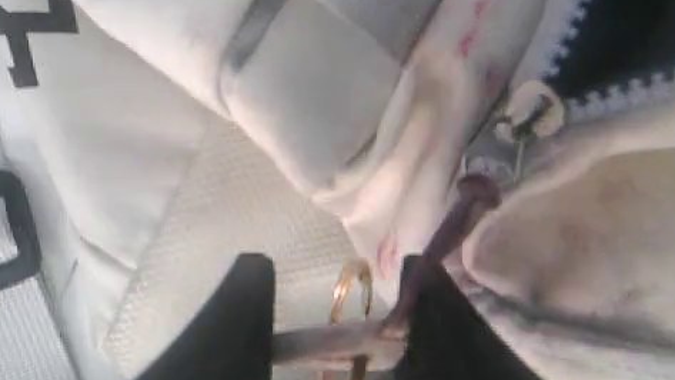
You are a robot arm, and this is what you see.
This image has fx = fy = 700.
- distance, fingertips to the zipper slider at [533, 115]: 5 cm
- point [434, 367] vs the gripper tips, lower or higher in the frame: lower
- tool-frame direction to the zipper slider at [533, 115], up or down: up
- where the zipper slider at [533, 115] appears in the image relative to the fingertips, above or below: above
